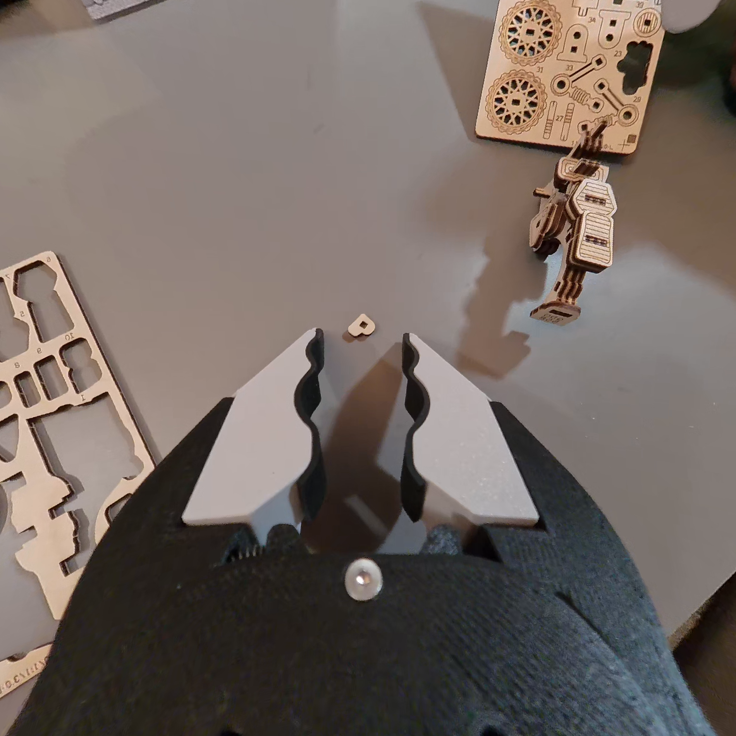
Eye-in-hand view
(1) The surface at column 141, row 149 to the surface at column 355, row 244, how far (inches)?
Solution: 5.1 inches
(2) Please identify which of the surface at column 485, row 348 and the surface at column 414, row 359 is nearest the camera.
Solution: The surface at column 414, row 359
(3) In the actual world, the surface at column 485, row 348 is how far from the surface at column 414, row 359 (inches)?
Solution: 2.2 inches
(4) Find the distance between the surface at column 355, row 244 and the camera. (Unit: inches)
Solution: 6.5 inches
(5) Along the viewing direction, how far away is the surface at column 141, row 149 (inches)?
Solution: 6.7 inches
